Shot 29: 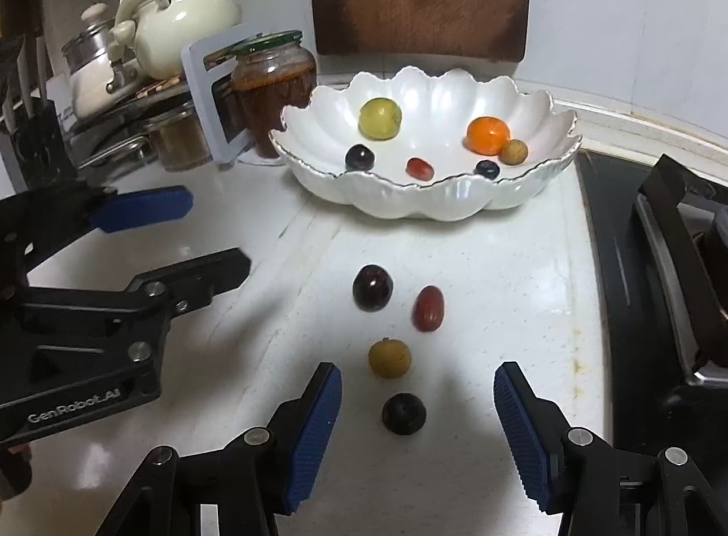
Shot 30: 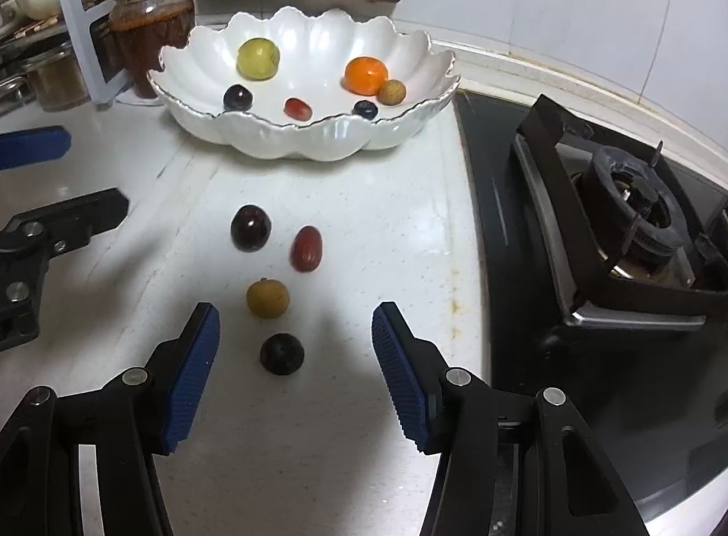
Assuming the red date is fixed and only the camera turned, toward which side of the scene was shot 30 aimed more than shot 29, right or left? Right
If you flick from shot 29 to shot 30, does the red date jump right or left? Left
